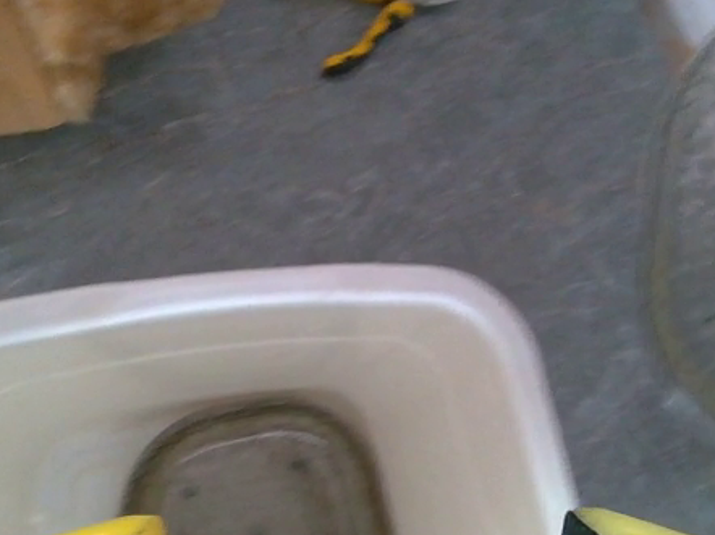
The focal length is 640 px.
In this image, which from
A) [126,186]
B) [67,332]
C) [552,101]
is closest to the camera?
[67,332]

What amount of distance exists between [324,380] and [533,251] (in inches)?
8.72

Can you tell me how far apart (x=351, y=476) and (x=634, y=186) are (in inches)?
14.07

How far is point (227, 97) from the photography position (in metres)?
0.453

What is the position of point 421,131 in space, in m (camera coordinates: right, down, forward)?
(0.049, -0.104, 0.497)

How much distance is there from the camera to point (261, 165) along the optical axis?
443 millimetres

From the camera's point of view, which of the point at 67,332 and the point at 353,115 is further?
the point at 353,115

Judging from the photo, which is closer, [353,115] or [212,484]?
[212,484]

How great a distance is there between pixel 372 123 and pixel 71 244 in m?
0.230

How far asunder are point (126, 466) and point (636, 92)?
20.79 inches

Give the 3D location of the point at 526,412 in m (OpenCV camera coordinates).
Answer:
(0.065, 0.056, 0.241)

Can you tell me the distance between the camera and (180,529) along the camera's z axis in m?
0.337

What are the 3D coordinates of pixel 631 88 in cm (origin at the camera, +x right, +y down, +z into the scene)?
(25.0, -16.3, 59.0)

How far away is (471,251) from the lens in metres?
0.474

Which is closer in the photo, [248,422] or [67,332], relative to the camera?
[67,332]

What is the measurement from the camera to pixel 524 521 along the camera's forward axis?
239 mm

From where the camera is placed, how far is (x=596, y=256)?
0.509m

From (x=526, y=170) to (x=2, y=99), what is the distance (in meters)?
0.370

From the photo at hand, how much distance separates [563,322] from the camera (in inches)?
18.81

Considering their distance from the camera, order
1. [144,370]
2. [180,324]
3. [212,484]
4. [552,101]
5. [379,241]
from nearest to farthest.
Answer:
[180,324]
[144,370]
[212,484]
[379,241]
[552,101]

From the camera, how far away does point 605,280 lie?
0.504m

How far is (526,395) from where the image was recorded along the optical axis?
0.799 ft

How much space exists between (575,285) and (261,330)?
1.048 ft
